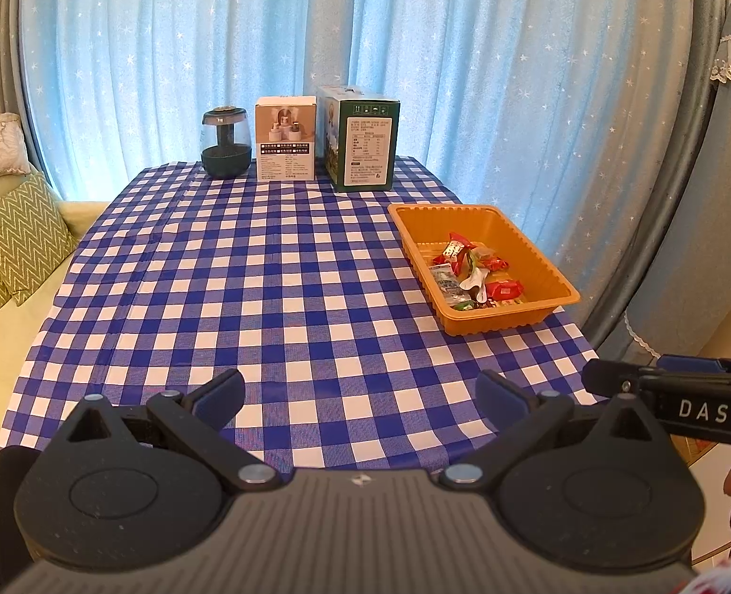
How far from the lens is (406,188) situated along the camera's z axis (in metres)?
0.783

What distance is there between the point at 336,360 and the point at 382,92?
801 mm

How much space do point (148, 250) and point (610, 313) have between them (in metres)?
1.560

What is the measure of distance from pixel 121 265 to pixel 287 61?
0.786 meters

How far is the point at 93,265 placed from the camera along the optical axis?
1.559 feet

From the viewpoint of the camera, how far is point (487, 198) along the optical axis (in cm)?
108.1

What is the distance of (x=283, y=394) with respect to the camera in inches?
14.04

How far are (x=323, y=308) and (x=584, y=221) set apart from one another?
1.149 meters

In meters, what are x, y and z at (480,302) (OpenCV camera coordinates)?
(0.157, 0.009, 0.469)

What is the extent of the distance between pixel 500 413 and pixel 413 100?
3.176ft

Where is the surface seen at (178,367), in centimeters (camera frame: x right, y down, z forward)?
(-21.6, 8.3, 36.3)

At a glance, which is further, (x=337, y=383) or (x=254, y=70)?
(x=254, y=70)

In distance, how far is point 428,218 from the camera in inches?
23.03

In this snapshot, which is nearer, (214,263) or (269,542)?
(269,542)

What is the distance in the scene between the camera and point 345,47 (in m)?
0.759

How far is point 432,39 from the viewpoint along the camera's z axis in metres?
0.750

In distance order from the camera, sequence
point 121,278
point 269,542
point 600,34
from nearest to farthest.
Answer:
point 269,542 < point 121,278 < point 600,34

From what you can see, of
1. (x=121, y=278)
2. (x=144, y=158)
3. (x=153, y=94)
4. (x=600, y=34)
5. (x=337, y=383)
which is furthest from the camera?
(x=144, y=158)

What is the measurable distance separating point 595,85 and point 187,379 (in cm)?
127.8

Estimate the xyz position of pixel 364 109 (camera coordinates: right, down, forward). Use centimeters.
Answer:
(-0.1, -36.8, 62.5)

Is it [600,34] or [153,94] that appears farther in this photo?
[153,94]

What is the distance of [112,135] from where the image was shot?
952 mm

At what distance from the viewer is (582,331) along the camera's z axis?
1.391 meters
